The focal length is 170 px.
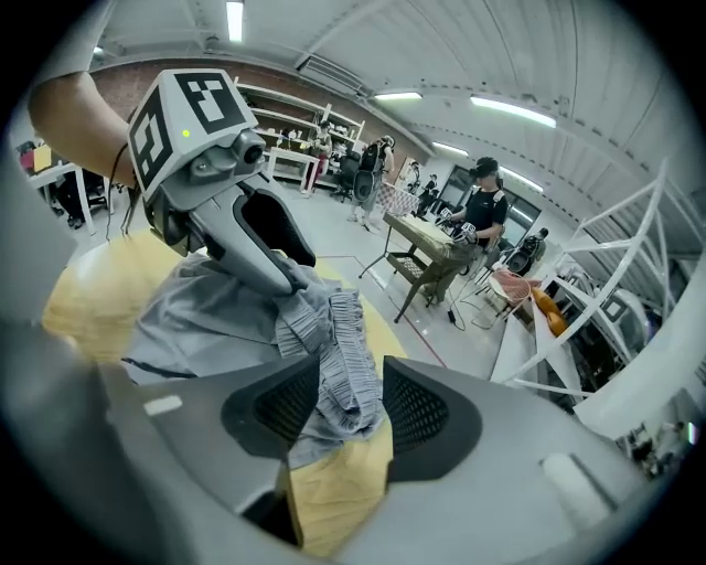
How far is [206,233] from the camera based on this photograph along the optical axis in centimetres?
9.2

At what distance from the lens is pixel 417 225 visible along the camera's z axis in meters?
1.237

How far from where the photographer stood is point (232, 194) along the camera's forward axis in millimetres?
105

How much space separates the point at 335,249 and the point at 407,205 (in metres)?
1.963

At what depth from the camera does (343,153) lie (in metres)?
3.563

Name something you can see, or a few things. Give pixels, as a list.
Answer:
- small green light [184, 132]

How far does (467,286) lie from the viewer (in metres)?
2.582

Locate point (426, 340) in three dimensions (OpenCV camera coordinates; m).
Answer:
(0.608, 0.535, 1.279)

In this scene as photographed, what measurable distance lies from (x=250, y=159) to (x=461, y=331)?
78.98 inches

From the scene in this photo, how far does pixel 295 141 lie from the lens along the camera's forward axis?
283.8cm

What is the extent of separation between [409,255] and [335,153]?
3501mm

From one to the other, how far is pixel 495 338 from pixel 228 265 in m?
2.596

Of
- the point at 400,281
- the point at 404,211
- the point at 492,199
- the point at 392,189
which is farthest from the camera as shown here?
the point at 404,211

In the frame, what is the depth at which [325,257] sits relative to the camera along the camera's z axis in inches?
66.06

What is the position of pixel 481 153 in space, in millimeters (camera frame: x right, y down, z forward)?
(3470, -3312, 3248)

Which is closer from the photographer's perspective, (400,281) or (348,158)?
(400,281)

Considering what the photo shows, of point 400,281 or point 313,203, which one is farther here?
point 313,203

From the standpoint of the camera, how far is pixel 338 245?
1.961 meters
